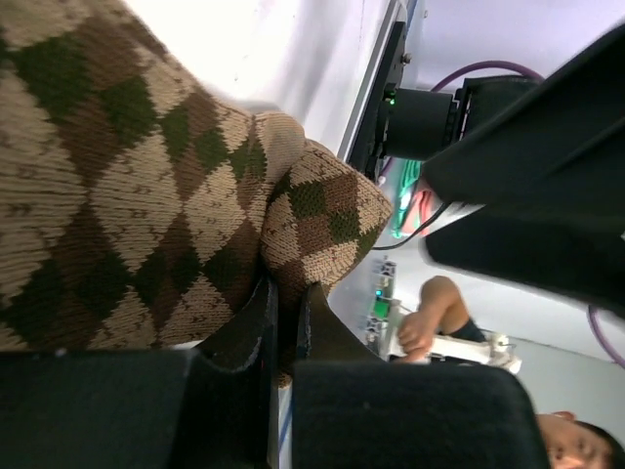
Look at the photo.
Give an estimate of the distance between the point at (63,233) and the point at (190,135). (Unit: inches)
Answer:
1.6 inches
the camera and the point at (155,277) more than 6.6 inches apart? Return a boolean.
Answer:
false
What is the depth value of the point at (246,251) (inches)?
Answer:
5.1 inches
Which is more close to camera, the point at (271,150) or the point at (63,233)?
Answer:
the point at (63,233)
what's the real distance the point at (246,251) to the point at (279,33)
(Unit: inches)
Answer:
3.6 inches
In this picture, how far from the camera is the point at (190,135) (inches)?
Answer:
3.9 inches
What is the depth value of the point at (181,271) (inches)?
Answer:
4.1 inches
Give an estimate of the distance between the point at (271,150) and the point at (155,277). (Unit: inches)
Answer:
2.6 inches
